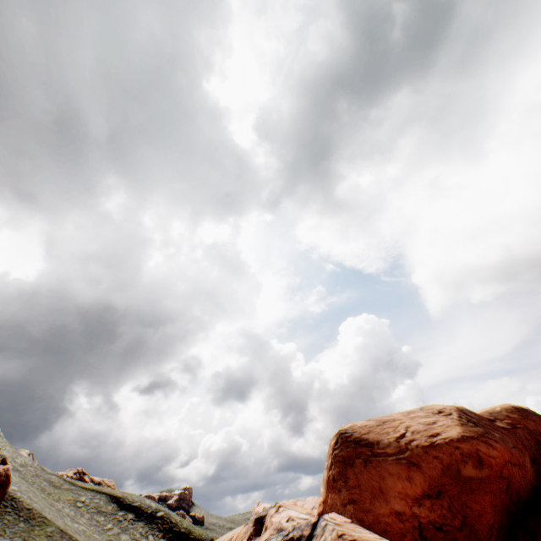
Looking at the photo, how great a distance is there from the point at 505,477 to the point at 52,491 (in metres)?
57.6

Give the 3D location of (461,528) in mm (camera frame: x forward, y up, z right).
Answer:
(13297, -12694, 9370)

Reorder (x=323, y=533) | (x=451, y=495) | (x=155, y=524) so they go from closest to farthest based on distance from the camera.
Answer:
1. (x=323, y=533)
2. (x=451, y=495)
3. (x=155, y=524)

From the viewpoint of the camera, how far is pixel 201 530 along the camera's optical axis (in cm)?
4534

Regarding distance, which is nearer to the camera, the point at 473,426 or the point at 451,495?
the point at 451,495

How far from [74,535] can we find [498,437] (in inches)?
1552

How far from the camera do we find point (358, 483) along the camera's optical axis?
50.2ft

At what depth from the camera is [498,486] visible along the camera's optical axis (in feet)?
46.5

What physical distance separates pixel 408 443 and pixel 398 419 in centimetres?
313

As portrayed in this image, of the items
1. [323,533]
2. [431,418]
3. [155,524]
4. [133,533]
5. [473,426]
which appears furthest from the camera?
[155,524]

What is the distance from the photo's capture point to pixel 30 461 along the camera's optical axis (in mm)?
47656

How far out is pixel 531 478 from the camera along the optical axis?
54.7 ft

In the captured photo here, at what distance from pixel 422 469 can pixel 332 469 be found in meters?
5.30

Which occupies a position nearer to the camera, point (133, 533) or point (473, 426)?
point (473, 426)

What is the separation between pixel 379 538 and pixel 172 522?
48.2 meters

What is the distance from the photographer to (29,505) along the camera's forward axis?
26.9 m

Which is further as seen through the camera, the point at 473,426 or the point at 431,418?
the point at 431,418

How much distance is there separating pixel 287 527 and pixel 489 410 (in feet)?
59.3

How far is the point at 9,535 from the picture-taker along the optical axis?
75.4 ft

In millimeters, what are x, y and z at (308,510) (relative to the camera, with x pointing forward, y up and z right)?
(24734, -21990, 3440)

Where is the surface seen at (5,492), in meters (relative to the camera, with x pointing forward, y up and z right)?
(25.38, -20.82, -24.86)

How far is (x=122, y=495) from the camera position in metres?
48.4

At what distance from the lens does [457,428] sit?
1608cm
